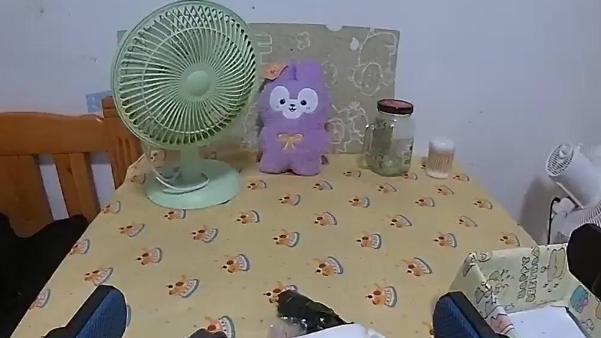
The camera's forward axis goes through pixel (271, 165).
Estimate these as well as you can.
Camera-frame coordinates of the green fan (x right, y down, z forward), in cm? (-12.2, -15.2, 46.1)
pos of the purple plush relative to cam, x right, y down, z forward, in cm (2.6, -14.3, 68.1)
